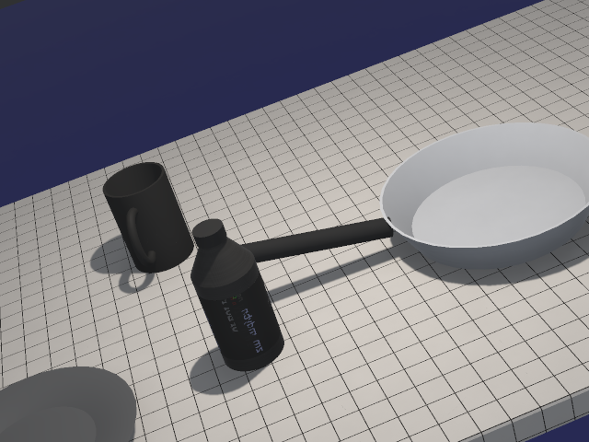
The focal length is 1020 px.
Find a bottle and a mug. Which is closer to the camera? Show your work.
Bottle: at (234, 299), depth ≈ 95.3 cm
Mug: at (148, 217), depth ≈ 115.6 cm
Depths: 95.3 < 115.6
Closer: bottle
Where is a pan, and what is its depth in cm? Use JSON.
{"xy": [473, 200], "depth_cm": 113.3}
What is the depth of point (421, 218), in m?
1.131
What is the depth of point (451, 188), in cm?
116.6
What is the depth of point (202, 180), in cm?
135.8
